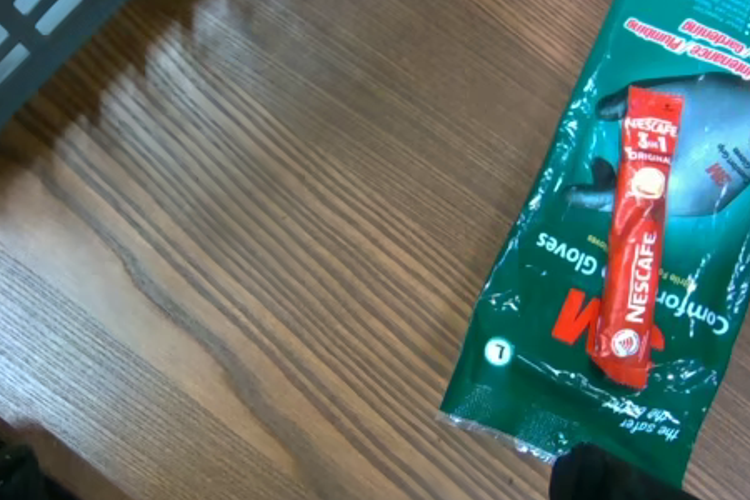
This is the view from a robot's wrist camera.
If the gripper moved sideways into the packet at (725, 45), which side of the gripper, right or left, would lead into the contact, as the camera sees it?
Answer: right
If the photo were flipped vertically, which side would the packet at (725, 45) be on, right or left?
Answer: right
